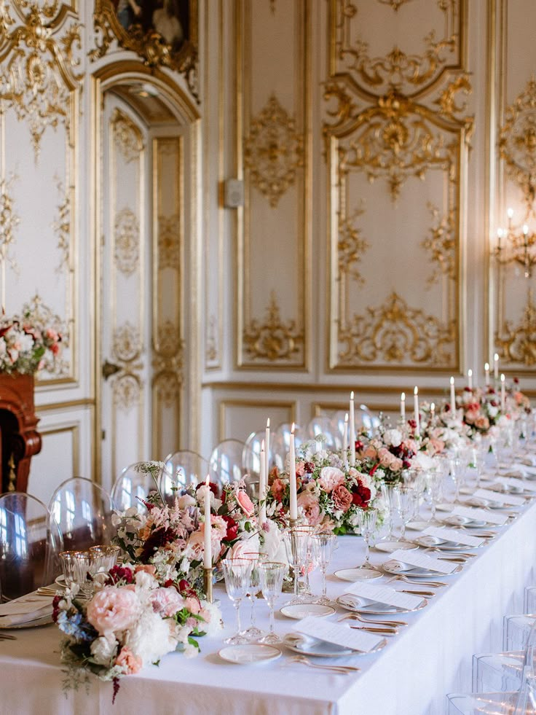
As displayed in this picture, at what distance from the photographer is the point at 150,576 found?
2.02 metres

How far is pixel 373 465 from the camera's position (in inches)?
130

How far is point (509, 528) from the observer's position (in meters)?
3.40

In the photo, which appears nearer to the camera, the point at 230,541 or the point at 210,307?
the point at 230,541

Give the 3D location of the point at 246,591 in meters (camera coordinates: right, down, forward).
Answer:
(-0.05, 0.54, 2.08)

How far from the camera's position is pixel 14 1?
528 centimetres

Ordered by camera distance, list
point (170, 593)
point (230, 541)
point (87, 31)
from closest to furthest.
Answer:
point (170, 593) < point (230, 541) < point (87, 31)

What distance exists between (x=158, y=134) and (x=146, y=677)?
6.10 metres

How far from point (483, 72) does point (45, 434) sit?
4.35 m

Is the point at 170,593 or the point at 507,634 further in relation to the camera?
the point at 507,634

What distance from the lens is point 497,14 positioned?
6996 mm

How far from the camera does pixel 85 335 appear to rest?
6043 millimetres

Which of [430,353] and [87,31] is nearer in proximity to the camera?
[87,31]

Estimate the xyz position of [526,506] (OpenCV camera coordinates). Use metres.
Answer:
(1.11, 0.64, 3.84)

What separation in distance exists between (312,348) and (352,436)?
4.36 m

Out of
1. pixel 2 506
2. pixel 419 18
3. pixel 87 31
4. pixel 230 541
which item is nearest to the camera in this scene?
pixel 230 541

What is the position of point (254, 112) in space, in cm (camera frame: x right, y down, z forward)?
(-12, -210, 770)

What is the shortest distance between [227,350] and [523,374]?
250 cm

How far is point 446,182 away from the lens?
7.18 m

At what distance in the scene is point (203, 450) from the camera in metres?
7.63

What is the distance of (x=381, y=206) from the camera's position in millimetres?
7363

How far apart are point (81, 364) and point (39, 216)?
103 centimetres

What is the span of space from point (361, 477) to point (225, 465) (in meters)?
2.04
